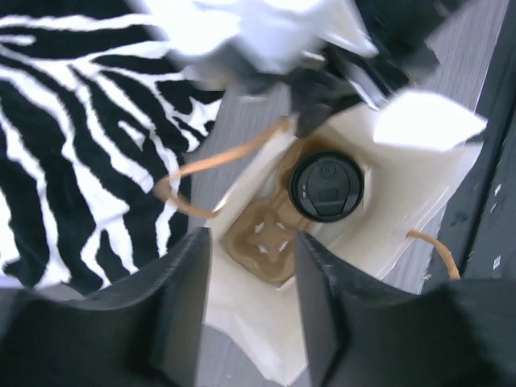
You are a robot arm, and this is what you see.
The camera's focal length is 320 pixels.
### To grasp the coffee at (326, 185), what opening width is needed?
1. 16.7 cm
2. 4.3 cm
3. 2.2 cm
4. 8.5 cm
4.

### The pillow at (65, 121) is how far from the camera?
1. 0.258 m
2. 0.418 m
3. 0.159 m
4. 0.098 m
2.

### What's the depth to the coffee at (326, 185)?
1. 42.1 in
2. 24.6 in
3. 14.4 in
3.

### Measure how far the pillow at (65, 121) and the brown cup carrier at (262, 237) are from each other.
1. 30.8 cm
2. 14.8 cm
1.

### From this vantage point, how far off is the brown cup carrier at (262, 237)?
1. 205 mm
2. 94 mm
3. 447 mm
3.

